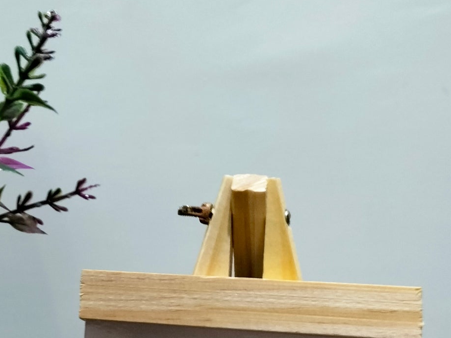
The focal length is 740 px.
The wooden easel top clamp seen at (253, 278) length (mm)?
152 mm.
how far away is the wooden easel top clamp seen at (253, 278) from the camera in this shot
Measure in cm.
Estimated at 33.1 cm.
